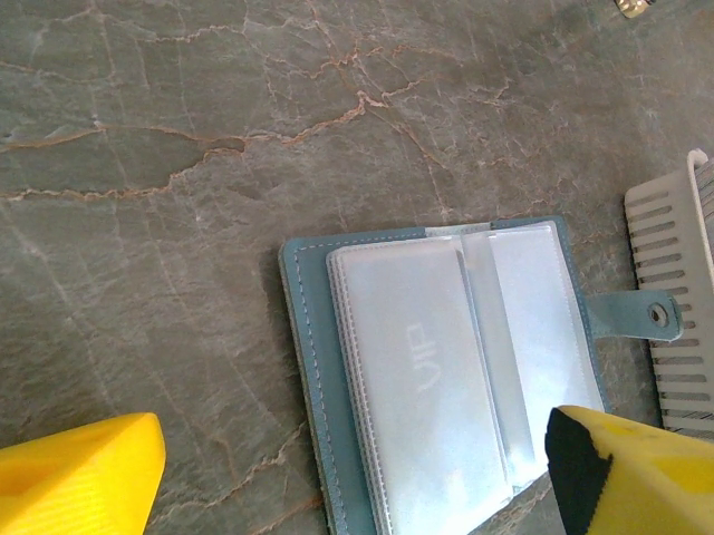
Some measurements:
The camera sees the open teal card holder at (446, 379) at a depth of 14 cm.
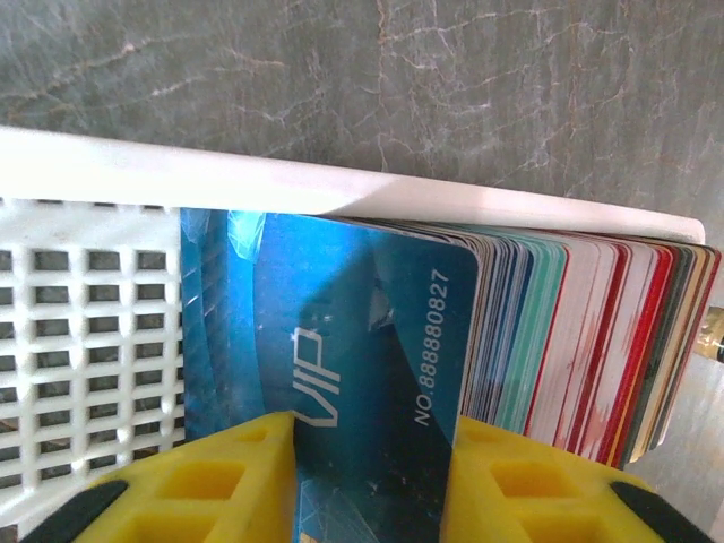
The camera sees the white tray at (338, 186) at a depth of 8 cm.
